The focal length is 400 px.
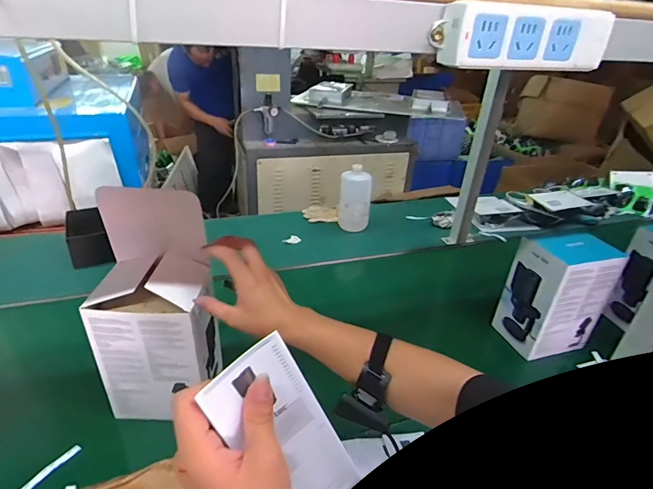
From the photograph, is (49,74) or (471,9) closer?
(471,9)

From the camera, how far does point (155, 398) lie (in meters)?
0.636

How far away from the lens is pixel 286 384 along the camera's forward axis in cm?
32.4

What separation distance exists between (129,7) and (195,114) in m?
2.622

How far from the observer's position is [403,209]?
1393 millimetres

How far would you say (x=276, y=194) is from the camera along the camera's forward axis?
233.5 cm

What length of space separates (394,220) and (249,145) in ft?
3.953

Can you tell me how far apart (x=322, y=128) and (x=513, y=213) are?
1260 millimetres

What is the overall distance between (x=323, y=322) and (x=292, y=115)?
1.887m

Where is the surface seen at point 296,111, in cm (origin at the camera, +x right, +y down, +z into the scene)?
(-17.6, -78.1, 233.9)

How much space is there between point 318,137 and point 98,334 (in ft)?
6.352

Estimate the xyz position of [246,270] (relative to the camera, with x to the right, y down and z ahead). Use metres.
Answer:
(-0.104, 0.034, 0.520)

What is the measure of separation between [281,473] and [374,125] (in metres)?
2.402

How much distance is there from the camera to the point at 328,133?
2324mm

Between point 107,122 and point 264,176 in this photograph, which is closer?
point 107,122

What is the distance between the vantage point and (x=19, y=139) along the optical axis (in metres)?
1.252

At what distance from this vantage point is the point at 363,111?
8.313 ft

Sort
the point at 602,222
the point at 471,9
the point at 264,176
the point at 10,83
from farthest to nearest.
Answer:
the point at 264,176
the point at 602,222
the point at 10,83
the point at 471,9

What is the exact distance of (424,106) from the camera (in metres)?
2.468

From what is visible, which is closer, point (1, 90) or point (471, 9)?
point (471, 9)

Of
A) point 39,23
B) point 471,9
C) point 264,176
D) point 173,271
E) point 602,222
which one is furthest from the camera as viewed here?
point 264,176

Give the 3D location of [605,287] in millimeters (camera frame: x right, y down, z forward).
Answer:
(541, 83, 776)

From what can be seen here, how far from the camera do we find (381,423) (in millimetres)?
502
